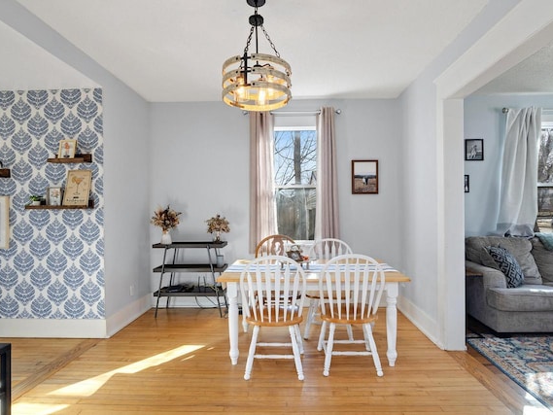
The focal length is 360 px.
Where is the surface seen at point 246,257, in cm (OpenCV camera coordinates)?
(-39, 65, 477)

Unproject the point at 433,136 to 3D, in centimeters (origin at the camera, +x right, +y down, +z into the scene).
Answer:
(151, -68, 346)

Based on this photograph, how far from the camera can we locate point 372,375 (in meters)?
2.78

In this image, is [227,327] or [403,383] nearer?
[403,383]

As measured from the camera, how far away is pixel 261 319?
278 centimetres

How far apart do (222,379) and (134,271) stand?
2.14 metres

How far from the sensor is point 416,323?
12.9 feet

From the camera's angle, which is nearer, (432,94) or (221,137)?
(432,94)

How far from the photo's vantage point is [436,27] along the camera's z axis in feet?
9.36

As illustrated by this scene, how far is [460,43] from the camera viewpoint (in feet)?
9.71

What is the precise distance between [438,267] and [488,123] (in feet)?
7.44

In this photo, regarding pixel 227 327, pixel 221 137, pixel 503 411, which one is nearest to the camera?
pixel 503 411

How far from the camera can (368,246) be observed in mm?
4735

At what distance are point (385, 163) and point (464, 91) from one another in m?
1.77

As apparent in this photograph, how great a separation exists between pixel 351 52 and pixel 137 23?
1828 millimetres

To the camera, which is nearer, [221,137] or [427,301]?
[427,301]

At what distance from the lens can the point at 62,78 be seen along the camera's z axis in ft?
11.3

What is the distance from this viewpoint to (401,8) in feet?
8.41

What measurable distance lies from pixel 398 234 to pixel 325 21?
2.90 metres

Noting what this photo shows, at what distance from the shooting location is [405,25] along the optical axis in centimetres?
282

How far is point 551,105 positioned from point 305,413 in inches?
186

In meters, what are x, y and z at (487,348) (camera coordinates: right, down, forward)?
(1.91, 1.27, 3.24)

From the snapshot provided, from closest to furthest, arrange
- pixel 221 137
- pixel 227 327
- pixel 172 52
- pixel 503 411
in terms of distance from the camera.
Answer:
1. pixel 503 411
2. pixel 172 52
3. pixel 227 327
4. pixel 221 137
